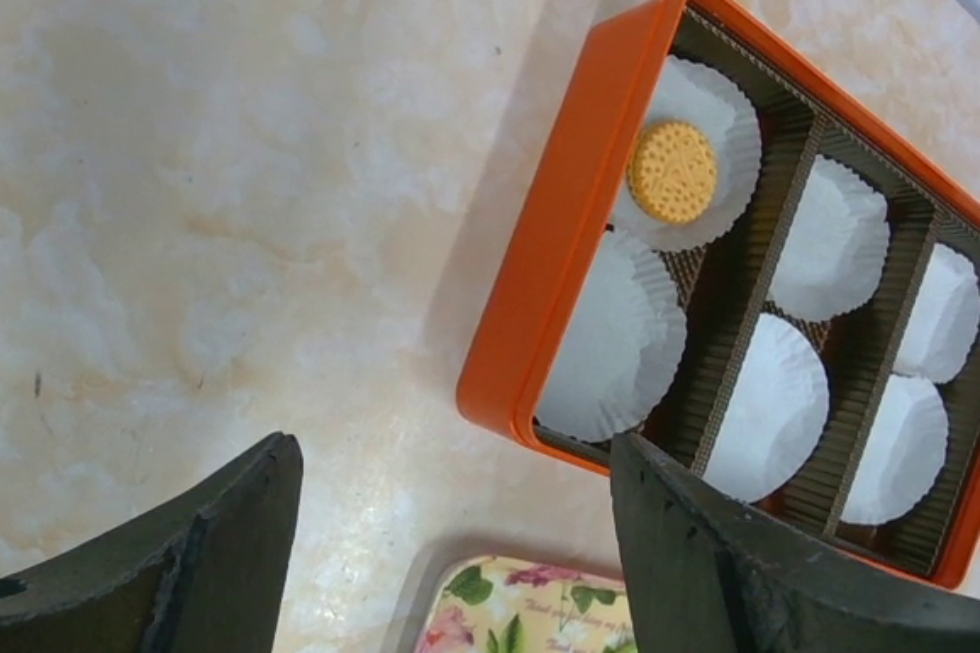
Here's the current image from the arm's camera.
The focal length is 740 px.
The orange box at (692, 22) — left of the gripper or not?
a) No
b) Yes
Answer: a)
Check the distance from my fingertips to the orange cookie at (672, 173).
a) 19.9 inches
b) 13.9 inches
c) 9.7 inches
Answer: c)
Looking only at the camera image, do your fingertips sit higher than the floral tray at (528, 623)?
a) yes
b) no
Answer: a)
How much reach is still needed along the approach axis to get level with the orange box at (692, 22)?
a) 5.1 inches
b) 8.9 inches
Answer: b)
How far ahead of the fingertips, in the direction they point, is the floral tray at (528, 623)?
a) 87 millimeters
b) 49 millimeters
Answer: b)
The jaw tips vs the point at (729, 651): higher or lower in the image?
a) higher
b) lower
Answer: a)
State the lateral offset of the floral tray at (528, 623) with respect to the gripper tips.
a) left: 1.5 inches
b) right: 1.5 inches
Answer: b)
